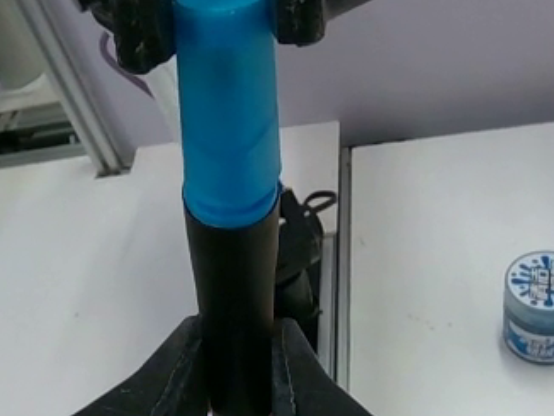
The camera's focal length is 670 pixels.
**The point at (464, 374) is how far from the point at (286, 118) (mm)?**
408 millimetres

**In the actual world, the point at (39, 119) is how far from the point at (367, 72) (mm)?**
539 millimetres

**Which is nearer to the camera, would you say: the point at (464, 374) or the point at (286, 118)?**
the point at (464, 374)

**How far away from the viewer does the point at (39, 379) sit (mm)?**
647 millimetres

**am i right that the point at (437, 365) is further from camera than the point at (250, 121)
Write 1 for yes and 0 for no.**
1

